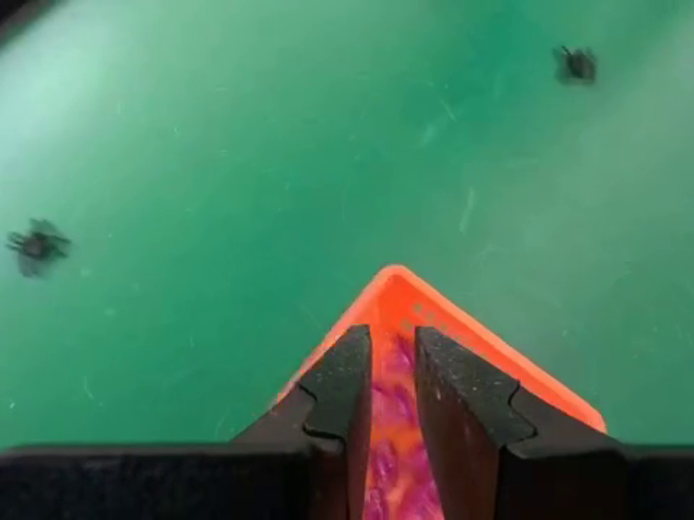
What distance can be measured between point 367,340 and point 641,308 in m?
0.233

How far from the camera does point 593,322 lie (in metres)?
0.259

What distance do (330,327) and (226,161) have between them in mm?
121

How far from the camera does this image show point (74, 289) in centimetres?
26.3

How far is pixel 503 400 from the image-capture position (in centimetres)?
6.9

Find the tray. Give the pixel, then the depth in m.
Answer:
(393, 289), 0.213 m

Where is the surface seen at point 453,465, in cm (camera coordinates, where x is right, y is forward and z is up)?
(1.8, 7.7, -3.4)

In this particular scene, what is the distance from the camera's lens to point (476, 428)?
0.221ft

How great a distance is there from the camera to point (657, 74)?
0.311 m

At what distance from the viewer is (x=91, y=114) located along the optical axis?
0.297m

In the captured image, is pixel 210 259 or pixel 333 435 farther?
pixel 210 259

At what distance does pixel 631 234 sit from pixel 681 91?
11.5 centimetres

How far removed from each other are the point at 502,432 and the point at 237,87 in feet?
0.961

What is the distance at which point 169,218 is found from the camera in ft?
0.907

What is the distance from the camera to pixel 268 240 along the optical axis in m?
0.273

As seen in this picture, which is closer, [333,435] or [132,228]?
[333,435]

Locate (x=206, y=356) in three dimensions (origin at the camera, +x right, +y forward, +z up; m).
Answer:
(-0.076, 0.252, -0.052)

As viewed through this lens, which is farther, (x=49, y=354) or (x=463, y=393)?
(x=49, y=354)
